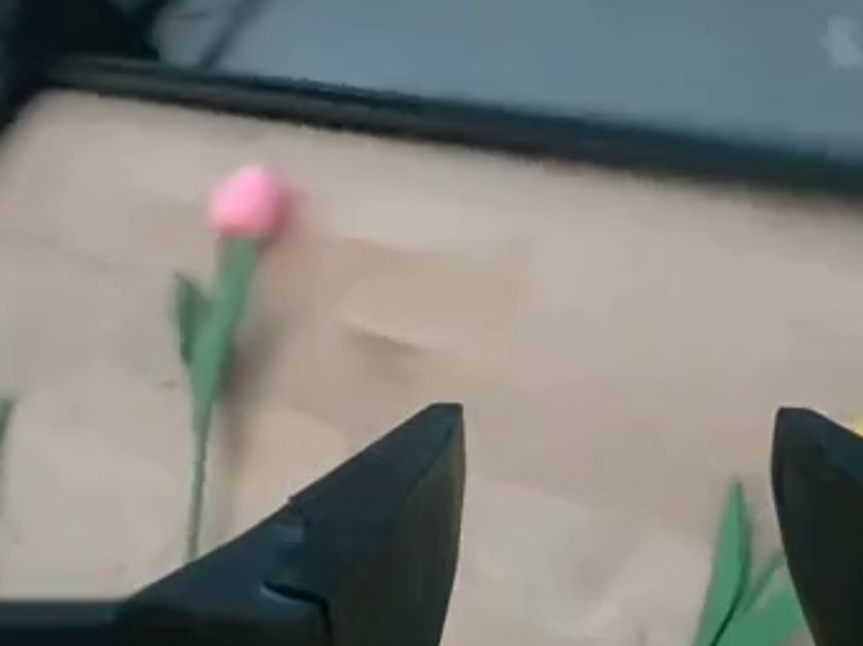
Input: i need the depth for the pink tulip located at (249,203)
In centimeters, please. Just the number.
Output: 42.9
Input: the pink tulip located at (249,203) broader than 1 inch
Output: yes
